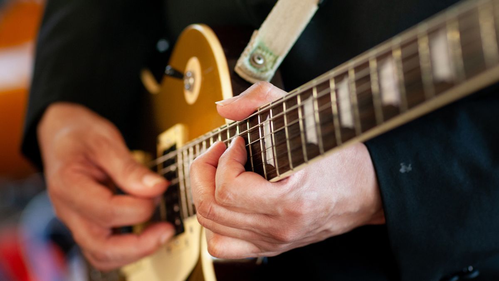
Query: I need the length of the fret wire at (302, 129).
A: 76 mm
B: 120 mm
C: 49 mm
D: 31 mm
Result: C
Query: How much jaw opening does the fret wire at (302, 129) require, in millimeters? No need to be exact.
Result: 2 mm.
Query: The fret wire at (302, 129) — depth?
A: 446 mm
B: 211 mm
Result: A
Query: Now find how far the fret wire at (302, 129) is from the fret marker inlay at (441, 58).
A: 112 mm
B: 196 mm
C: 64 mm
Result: A
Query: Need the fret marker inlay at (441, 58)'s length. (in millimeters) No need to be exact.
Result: 31 mm.
